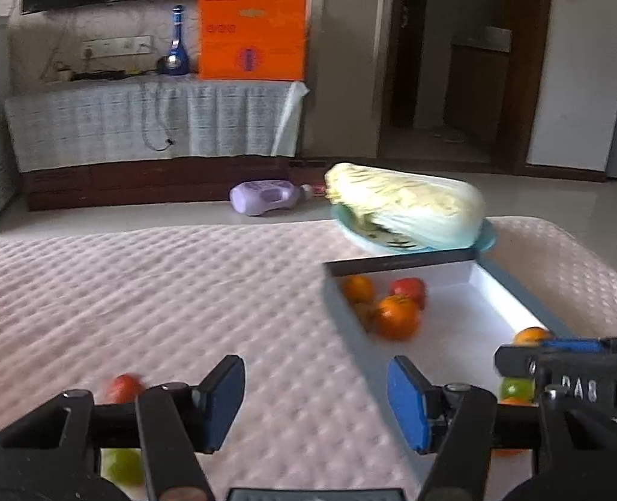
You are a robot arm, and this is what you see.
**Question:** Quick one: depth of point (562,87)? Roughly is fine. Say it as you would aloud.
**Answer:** two hundred thirty-five centimetres

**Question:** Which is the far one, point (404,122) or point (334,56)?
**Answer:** point (404,122)

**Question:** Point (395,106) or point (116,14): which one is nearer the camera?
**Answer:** point (116,14)

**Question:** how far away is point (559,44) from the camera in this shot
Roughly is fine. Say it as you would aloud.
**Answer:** two hundred twenty centimetres

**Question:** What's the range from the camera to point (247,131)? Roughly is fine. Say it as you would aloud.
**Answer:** one hundred seventy-four centimetres

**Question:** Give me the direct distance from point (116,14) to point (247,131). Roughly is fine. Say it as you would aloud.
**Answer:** ninety-one centimetres

